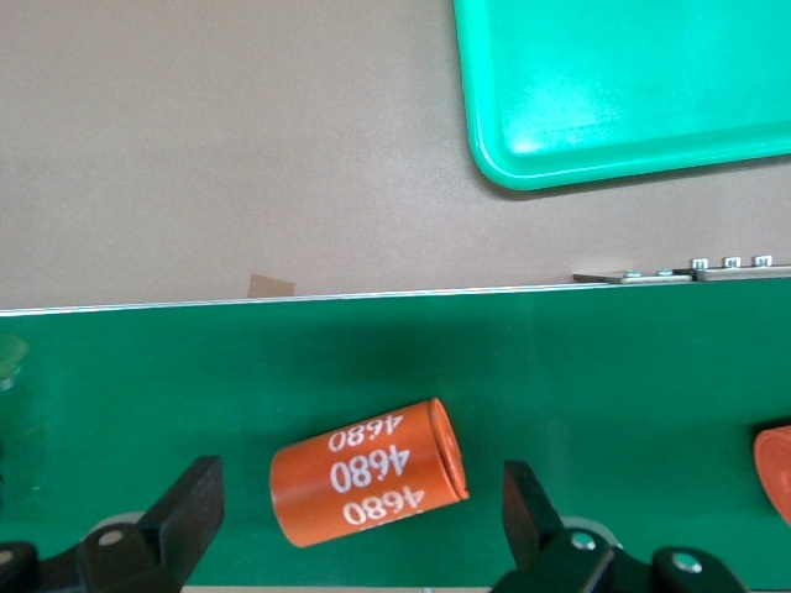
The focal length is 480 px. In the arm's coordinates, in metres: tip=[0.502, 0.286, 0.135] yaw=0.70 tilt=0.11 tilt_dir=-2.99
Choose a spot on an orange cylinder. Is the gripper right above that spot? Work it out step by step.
Orange cylinder: at (367, 472)
Where the gripper would land: (383, 426)
Offset right in the picture ≈ -0.006 m
Offset up in the picture ≈ -0.016 m
Picture right, in the arm's axes = (cos(yaw), sin(yaw)) = (cos(0.70), sin(0.70)) = (0.765, 0.644)
Picture up, in the arm's axes = (-sin(yaw), cos(yaw)) = (-0.644, 0.765)
Move = offset right × picture right + offset up × picture up = -0.006 × (0.765, 0.644) + (-0.016) × (-0.644, 0.765) = (0.006, -0.016) m
New position = tip + move = (0.502, 0.286) + (0.006, -0.016) = (0.508, 0.270) m
Distance to move = √(0.006² + (-0.016)²) = 0.017 m
Lined up (within 0.02 m)? 0.017 < 0.02, so yes
